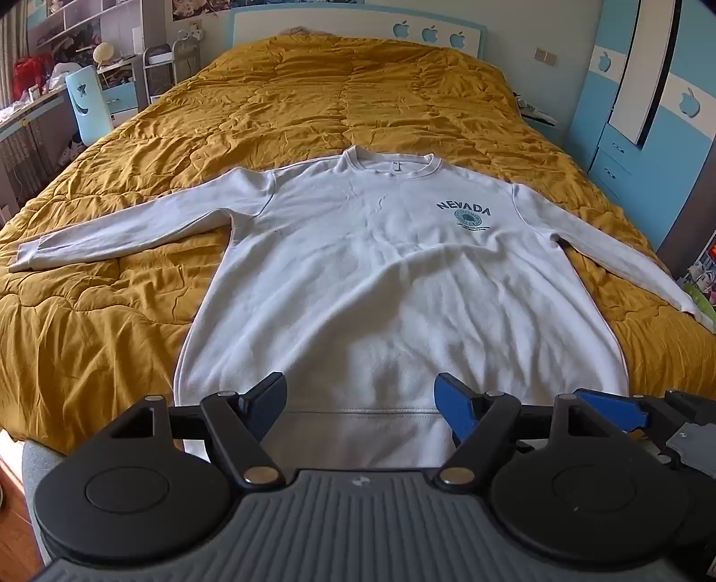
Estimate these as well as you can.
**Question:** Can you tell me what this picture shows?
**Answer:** A long-sleeved white top is spread out on a bed in a bedroom, with black and blue robot grippers in the foreground.

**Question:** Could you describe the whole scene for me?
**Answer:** This is a bedroom with a large bed covered by a quilted, mustard-coloured bedspread, and a pale sweatshirt laid flat on top with its sleeves stretched out. A cluttered desk and chair stand on the left, and a blue and white wardrobe with apple shapes stands on the right. Dark robotic grippers with blue tips reach in from the bottom.

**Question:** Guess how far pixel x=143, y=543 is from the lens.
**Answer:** The camera sees pixel x=143, y=543 at a depth of 36 mm.

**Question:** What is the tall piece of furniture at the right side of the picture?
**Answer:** A blue and white wardrobe

